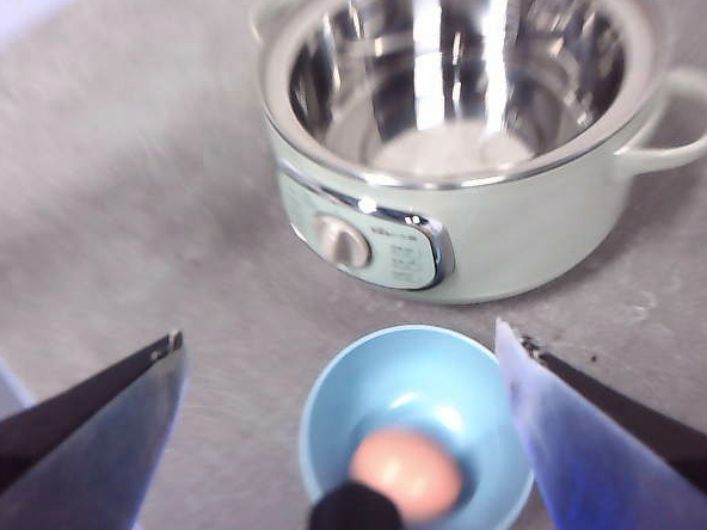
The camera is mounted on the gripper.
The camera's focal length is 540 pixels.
the egg at [407, 472] sideways correction: 3.3 cm to the right
up-down alignment to the egg at [407, 472], tool frame: 14.8 cm down
the egg at [407, 472] z distance from camera: 29.0 cm
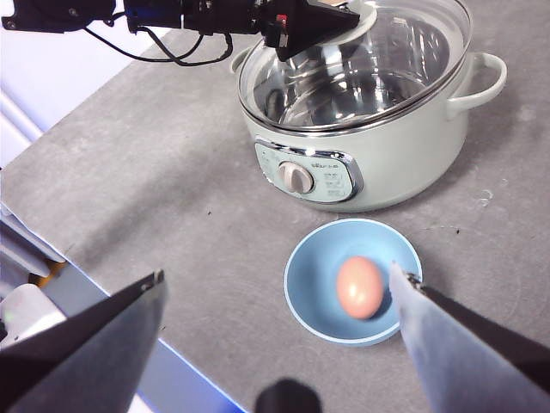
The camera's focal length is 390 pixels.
the blue plate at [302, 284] sideways correction: 2.0 cm to the right
up-down alignment to the blue plate, tool frame: 13.3 cm down
the blue plate z distance from camera: 37.1 cm
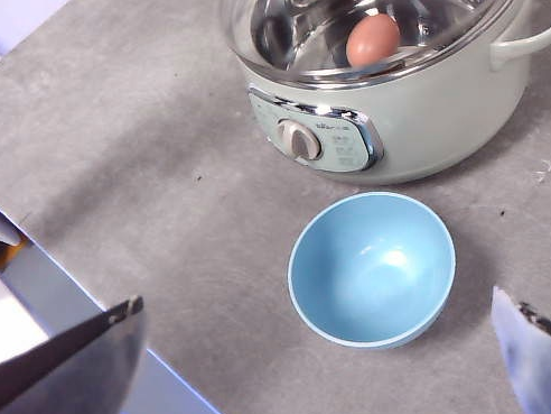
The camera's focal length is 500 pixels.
the steamer sideways correction: 5.7 cm to the right
up-down alignment to the brown egg, tool frame: 5.3 cm up
the steamer z distance from camera: 35.3 cm
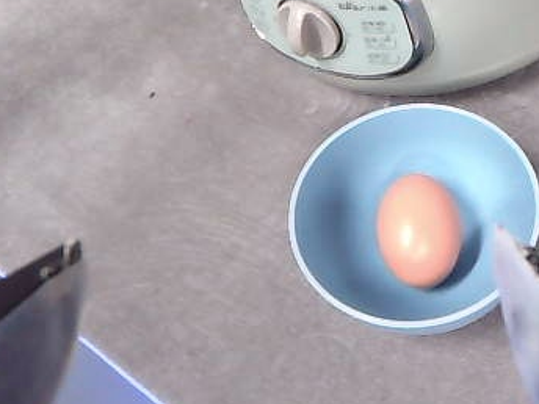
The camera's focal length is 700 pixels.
the egg sideways correction: 6.2 cm to the right
the egg z distance from camera: 34.9 cm
